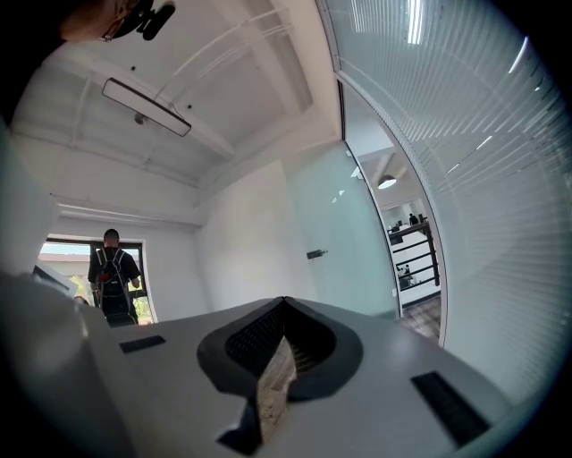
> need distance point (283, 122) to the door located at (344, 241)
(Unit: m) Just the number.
2.27
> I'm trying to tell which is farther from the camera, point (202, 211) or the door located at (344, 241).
point (202, 211)
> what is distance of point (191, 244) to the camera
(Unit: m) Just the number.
2.47
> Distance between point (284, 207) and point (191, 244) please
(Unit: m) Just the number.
2.13
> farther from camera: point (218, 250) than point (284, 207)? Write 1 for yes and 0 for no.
1
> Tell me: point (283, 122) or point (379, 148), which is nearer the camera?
point (379, 148)
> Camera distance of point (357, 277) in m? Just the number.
1.33
